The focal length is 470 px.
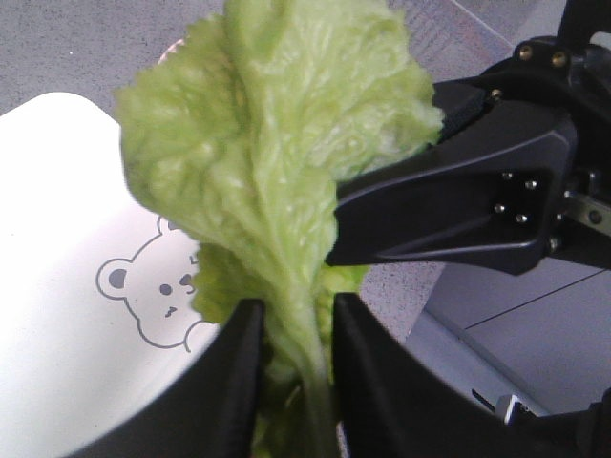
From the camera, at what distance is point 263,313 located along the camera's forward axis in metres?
0.109

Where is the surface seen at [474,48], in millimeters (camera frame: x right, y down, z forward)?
(291, -261, 771)

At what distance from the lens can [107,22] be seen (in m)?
0.514

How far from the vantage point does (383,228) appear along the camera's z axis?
0.468 feet

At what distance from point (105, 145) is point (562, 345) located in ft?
4.048

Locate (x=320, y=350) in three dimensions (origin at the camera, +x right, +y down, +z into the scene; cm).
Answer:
(0.6, 3.4, 11.2)

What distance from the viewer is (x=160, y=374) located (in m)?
0.358

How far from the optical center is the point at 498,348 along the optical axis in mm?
1379

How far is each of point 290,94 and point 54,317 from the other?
12.20 inches

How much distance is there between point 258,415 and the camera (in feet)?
0.396

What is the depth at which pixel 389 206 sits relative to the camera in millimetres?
140

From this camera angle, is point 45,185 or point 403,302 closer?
point 45,185

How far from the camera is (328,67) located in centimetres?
12.5

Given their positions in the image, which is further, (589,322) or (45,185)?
(589,322)

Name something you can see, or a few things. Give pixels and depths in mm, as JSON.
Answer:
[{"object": "pale stem", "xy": [297, 315], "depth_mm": 110}, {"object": "leaf", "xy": [277, 144], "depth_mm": 116}]

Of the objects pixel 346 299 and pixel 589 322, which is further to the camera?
pixel 589 322

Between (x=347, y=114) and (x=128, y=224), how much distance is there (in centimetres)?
32.0
